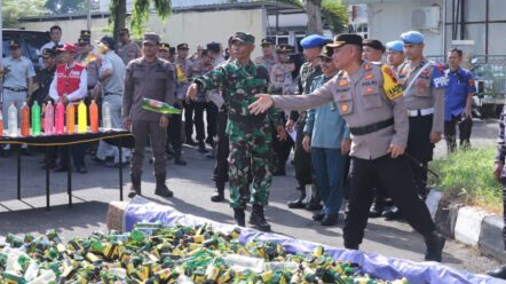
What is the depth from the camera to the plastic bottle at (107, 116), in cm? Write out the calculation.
Edges: (105, 101), (107, 128)
Physical size parallel to the image plane ≈ 32.6 cm
Size in the image = √((107 - 105)² + (128 - 101)²) = 27 px
Focal length ≈ 920 px
Depth = focal length × physical size / size in the image = 920 × 32.6 / 27 = 1110.8 cm
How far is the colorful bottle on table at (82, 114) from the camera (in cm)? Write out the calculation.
Edges: (81, 101), (82, 132)
Physical size parallel to the image plane ≈ 36.1 cm
Size in the image = √((82 - 81)² + (132 - 101)²) = 31 px
Depth = focal length × physical size / size in the image = 920 × 36.1 / 31 = 1071.4 cm
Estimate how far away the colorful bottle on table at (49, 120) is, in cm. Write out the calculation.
Edges: (48, 102), (49, 134)
Physical size parallel to the image plane ≈ 36.2 cm
Size in the image = √((49 - 48)² + (134 - 102)²) = 32 px
Depth = focal length × physical size / size in the image = 920 × 36.2 / 32 = 1040.8 cm
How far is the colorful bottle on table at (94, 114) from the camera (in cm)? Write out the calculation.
Edges: (94, 100), (94, 132)
Physical size parallel to the image plane ≈ 35.8 cm
Size in the image = 132 - 100 = 32 px
Depth = focal length × physical size / size in the image = 920 × 35.8 / 32 = 1029.2 cm
